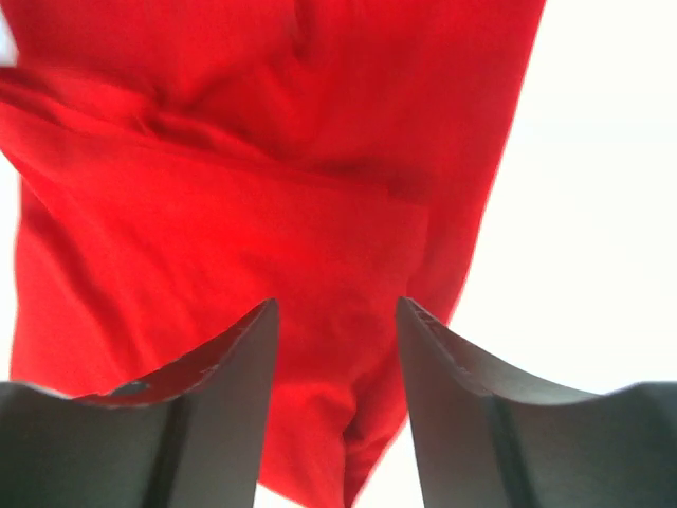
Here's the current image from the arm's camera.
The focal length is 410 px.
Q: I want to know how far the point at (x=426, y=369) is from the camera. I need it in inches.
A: 3.9
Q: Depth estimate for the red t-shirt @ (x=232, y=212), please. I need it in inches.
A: 8.3
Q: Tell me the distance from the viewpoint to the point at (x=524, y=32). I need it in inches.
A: 7.1
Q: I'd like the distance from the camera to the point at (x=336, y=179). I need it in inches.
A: 8.2
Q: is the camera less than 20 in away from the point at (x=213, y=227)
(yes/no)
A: yes
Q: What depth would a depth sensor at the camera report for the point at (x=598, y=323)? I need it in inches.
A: 7.9
